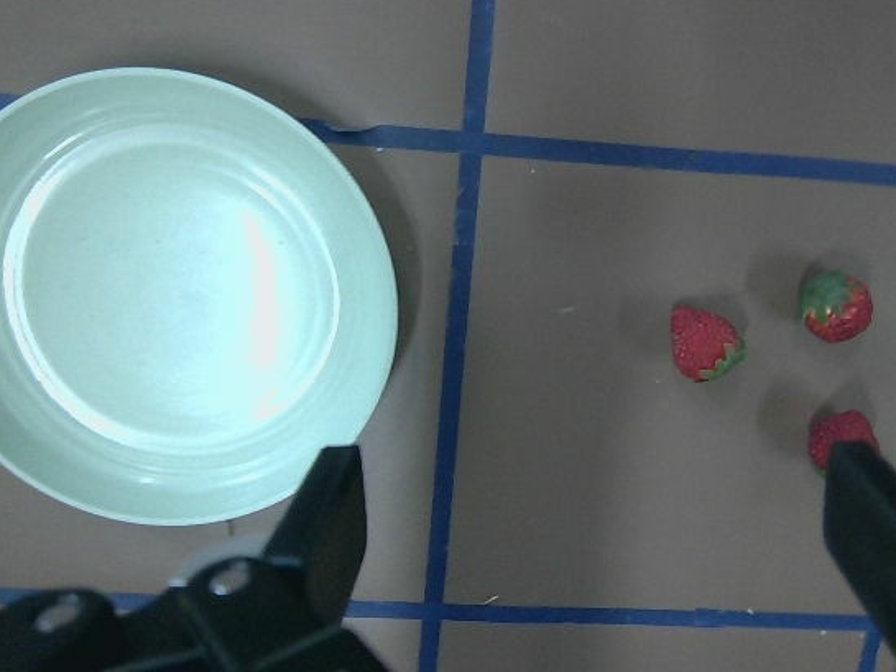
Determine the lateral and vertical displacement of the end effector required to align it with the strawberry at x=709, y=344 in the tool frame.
right 6.1 cm / down 2.9 cm

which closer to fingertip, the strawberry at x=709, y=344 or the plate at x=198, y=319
the strawberry

